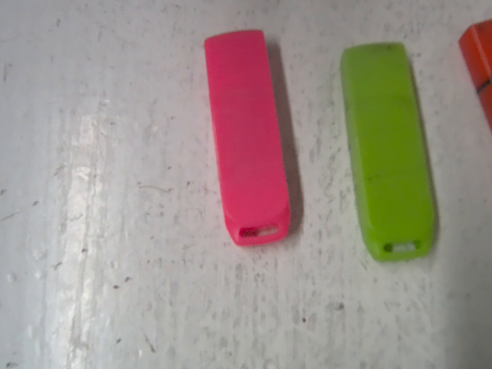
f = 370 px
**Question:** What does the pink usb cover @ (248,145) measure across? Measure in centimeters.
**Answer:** 1.8

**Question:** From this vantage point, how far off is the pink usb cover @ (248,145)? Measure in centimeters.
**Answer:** 9.9

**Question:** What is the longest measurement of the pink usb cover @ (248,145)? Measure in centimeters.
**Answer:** 5.6

